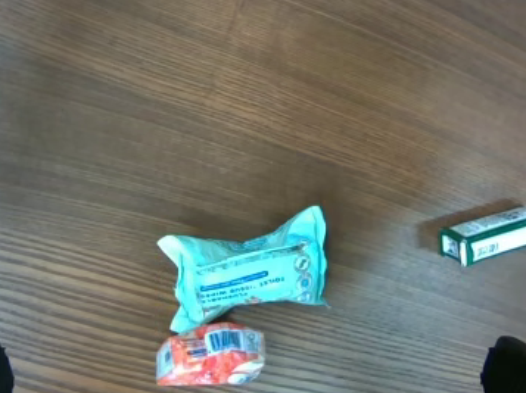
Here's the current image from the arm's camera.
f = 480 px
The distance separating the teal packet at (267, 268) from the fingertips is 9.5 in.
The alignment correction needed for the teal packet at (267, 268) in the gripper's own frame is 0.5 in to the right and 4.8 in down.
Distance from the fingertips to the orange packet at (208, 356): 9.7 in.
